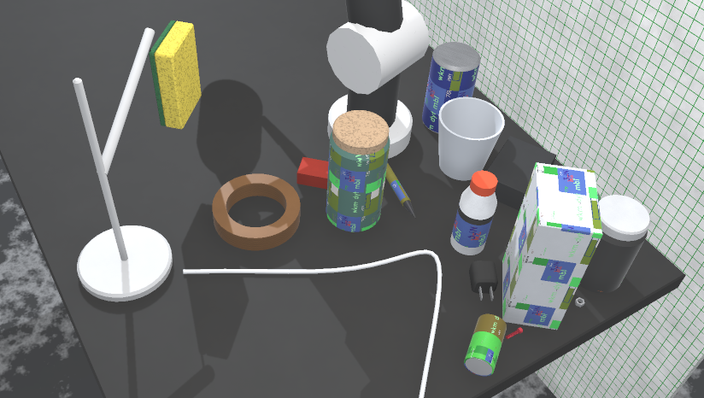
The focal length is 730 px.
farther from lens, the box near (550, 245) or point (523, 138):
point (523, 138)
far object the jar near (616, 242) vs the block near (313, 172):
the block
point (544, 53) range from camera:
54.5 inches
3D distance between the jar near (616, 242) and the box near (550, 245):
4.7 inches
straight-line distance the block near (313, 172) to point (479, 84):
28.9 inches
point (448, 156) depth estimate:
38.7 inches
closer one (point (628, 139), point (15, 73)):
point (15, 73)
